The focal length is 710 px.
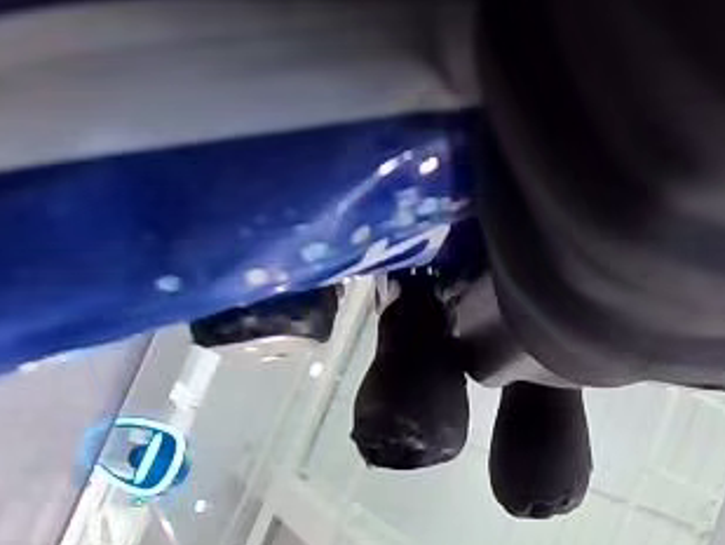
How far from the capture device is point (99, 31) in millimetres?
67

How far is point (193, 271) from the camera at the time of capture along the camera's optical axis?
7.7 cm

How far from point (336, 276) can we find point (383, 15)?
0.089 feet

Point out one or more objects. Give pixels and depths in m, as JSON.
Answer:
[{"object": "tube", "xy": [55, 238], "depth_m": 0.070}]

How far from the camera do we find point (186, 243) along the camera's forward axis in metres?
0.075

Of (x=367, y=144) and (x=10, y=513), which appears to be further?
(x=10, y=513)

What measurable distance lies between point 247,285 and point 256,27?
0.081 feet

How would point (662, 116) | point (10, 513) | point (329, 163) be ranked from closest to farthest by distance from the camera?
point (662, 116) < point (329, 163) < point (10, 513)

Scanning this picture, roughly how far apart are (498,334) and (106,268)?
0.048 meters

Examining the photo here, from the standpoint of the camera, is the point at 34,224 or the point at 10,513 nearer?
the point at 34,224

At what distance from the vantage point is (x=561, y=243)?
0.069 metres

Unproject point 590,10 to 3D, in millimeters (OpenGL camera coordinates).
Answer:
(19, 21, -60)

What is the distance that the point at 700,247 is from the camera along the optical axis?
0.207 ft

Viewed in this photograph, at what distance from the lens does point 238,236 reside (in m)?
0.077

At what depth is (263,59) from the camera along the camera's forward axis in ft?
0.243

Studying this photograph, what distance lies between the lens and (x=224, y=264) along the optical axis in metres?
0.078

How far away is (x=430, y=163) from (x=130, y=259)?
32mm

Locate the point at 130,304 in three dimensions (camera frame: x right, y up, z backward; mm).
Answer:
(-22, -4, -78)
